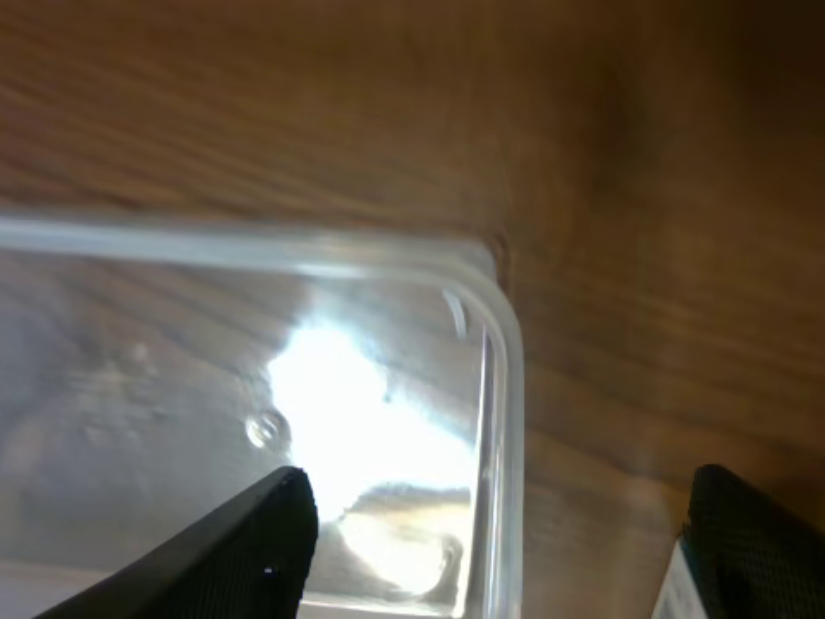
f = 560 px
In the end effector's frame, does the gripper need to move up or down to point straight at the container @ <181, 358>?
Down.
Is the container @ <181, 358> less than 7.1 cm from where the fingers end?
No.
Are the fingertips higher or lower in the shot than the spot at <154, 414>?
Lower.
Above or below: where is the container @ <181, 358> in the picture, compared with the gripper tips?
Above.
